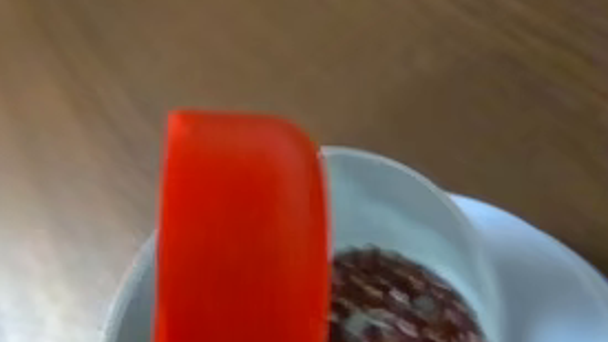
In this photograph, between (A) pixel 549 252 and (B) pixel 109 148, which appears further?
(B) pixel 109 148

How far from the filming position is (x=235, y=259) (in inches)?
3.58

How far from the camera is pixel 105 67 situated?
0.442m

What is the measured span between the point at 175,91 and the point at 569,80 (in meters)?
0.198

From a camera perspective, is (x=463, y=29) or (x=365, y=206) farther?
(x=463, y=29)

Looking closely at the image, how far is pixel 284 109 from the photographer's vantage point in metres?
0.350

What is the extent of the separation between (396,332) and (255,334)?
136mm

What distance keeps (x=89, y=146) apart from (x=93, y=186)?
0.032 meters

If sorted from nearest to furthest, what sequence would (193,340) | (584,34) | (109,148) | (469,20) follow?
(193,340) < (584,34) < (469,20) < (109,148)

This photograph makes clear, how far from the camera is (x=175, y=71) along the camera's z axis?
40.4 cm

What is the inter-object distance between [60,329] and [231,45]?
177 millimetres

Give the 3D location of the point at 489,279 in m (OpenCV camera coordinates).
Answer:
(0.041, 0.025, 0.175)

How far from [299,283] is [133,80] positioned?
0.348 m

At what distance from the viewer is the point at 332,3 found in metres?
0.368

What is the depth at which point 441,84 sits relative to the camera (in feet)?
1.032

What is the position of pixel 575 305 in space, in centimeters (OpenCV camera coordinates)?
(7.0, 3.6, 20.6)

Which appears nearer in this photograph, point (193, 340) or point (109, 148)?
point (193, 340)

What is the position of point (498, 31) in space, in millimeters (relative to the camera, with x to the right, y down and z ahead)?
(76, -56, 314)

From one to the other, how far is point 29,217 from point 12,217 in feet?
0.058

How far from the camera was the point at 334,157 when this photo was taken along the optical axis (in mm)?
210

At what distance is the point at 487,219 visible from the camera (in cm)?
23.1

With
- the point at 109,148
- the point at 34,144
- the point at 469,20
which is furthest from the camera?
the point at 34,144

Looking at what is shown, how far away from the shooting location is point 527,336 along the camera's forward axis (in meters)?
0.205
